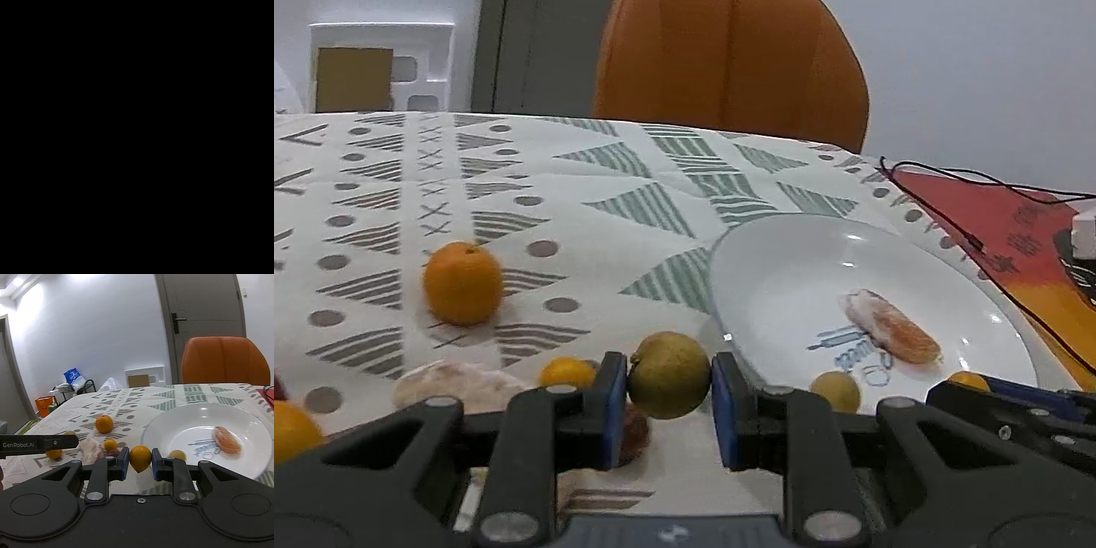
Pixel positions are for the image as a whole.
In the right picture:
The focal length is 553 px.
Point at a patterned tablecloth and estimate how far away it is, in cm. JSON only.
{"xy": [603, 184], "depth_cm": 40.9}
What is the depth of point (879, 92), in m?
1.253
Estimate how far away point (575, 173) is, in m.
0.416
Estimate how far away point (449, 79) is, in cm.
153.0
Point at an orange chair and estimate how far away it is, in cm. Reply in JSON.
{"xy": [729, 51], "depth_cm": 82.5}
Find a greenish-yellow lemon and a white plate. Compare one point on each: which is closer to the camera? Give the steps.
Greenish-yellow lemon: pixel (668, 374), depth: about 13.5 cm
White plate: pixel (796, 259), depth: about 34.7 cm
Compare the depths: 13.5 < 34.7
Closer to the camera: greenish-yellow lemon
